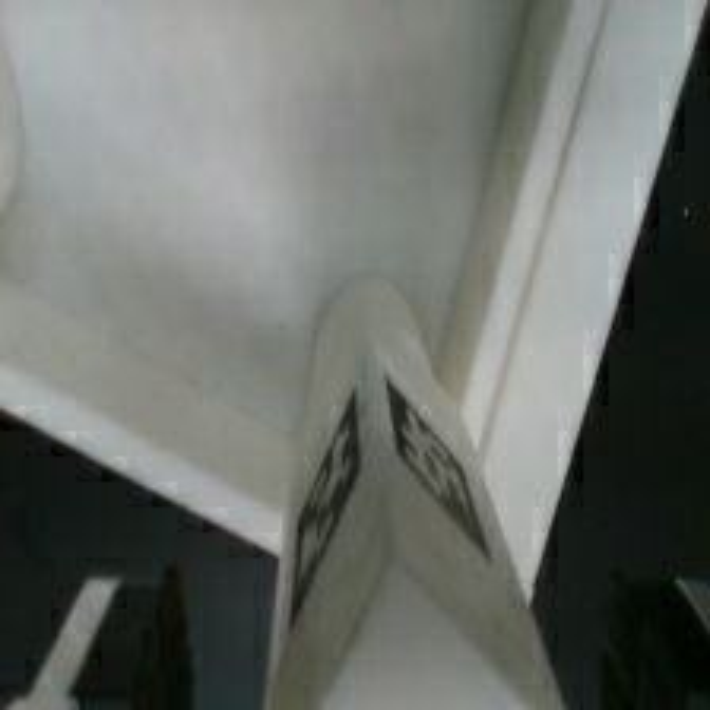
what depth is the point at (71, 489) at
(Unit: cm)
14.9 centimeters

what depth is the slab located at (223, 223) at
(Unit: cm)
13.6 centimeters

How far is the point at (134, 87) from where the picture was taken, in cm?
12.8 centimeters

